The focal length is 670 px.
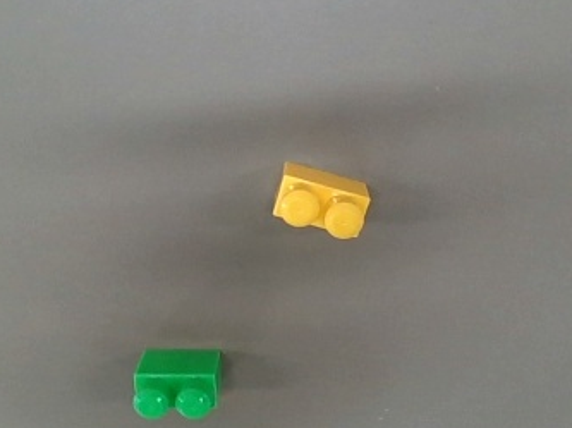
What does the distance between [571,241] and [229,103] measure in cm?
28.1

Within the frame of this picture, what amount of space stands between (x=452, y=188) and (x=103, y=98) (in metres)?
0.261

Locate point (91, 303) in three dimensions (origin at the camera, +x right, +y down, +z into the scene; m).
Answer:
(-0.152, 0.070, 0.523)

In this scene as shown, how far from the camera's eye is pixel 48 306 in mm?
524

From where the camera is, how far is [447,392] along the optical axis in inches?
21.81

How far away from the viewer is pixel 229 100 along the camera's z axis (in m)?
0.472

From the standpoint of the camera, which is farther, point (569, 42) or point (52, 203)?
point (52, 203)

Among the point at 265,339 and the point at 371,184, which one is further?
the point at 265,339

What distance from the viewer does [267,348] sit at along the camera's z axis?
0.538m

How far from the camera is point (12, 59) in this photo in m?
0.461

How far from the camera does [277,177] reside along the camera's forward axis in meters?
0.491

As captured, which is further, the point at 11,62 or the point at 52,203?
the point at 52,203

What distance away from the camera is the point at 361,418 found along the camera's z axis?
562 millimetres

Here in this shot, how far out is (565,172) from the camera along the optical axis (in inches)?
19.39

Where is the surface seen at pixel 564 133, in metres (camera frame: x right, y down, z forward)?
(0.203, -0.059, 0.483)

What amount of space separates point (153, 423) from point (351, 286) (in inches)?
8.13

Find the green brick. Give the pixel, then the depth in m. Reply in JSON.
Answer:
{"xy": [177, 384], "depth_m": 0.505}

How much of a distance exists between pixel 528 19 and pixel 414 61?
8.2 cm
